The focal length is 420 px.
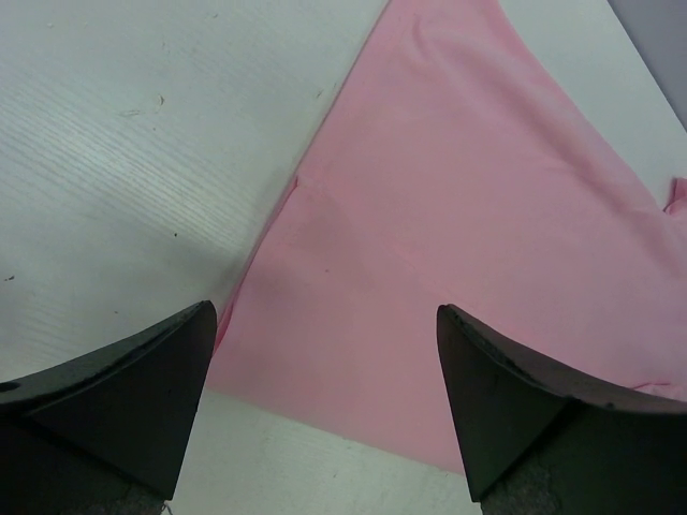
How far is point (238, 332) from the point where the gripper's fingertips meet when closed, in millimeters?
113

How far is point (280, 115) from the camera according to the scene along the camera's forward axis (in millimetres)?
245

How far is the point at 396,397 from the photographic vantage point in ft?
1.000

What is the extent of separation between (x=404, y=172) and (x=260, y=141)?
0.101 metres

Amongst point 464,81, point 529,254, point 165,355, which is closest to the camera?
point 165,355

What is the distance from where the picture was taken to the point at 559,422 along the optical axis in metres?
0.066

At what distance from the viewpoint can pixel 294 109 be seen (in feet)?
0.815

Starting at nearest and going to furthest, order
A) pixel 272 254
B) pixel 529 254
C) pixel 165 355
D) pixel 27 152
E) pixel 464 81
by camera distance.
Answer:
pixel 165 355 < pixel 27 152 < pixel 272 254 < pixel 464 81 < pixel 529 254

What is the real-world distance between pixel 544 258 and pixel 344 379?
0.685 feet

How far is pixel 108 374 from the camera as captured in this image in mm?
83

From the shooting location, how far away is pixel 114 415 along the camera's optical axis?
0.273ft

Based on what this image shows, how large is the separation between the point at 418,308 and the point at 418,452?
0.112m

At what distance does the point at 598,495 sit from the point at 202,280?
0.685 ft

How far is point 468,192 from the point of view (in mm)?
316

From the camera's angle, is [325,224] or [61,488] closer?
[61,488]

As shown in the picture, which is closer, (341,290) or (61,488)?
(61,488)

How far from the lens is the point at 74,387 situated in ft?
0.245

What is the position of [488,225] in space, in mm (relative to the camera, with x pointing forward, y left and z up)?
(329, -115, 28)

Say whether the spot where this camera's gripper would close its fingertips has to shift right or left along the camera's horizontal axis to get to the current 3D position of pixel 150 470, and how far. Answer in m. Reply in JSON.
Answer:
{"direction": "left", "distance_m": 0.040}

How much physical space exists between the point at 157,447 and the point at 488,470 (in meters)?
0.079

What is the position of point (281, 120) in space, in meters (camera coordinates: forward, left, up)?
(0.246, 0.035, 0.083)

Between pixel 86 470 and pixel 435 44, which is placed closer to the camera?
pixel 86 470

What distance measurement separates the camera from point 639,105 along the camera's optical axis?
0.407 metres

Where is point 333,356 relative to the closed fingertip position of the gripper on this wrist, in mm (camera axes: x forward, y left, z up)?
(127, 0, -45)

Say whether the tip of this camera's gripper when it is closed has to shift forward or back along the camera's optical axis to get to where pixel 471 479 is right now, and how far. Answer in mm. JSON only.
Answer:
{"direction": "back", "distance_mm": 39}

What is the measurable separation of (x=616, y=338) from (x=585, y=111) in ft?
0.756

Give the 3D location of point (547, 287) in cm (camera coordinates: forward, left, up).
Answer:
(36.9, -18.2, -2.2)
